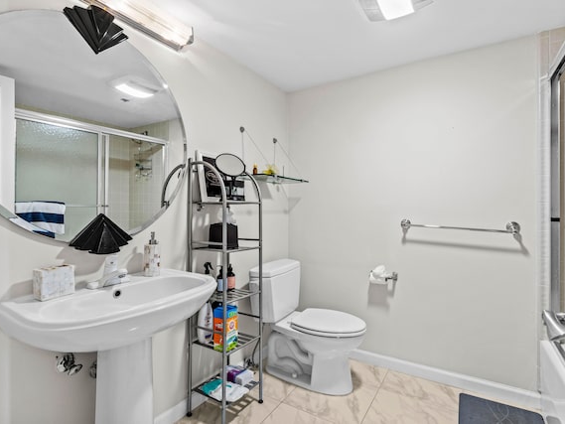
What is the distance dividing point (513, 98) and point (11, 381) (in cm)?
290

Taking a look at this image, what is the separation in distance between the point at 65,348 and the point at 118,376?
1.20ft

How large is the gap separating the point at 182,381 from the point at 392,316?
1.51 meters

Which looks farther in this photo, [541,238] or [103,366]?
[541,238]

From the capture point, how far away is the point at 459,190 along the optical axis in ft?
7.05

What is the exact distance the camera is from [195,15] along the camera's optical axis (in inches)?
68.1

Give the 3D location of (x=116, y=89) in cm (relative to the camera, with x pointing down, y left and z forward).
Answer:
(-59, 80, 152)

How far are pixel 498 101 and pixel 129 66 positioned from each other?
85.6 inches

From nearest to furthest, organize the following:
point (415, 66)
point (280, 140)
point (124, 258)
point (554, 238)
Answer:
point (124, 258) → point (554, 238) → point (415, 66) → point (280, 140)

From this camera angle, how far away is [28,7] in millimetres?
1212

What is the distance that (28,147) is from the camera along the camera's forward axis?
1.20 meters

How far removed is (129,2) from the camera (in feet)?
4.92

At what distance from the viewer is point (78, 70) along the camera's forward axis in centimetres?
138

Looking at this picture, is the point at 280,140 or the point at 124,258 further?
the point at 280,140

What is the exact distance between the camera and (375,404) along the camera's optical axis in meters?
1.96

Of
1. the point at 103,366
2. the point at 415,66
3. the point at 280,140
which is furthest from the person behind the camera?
the point at 280,140

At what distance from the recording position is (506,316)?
1994 millimetres

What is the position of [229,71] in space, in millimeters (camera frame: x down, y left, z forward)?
(-971, 367, 2195)

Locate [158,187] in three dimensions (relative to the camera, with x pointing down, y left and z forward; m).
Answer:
(-0.13, 0.66, 1.69)

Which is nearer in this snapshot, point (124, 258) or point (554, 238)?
point (124, 258)

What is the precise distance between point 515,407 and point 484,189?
133 cm

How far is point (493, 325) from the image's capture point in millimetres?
2032

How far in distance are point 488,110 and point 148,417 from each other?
8.33 feet
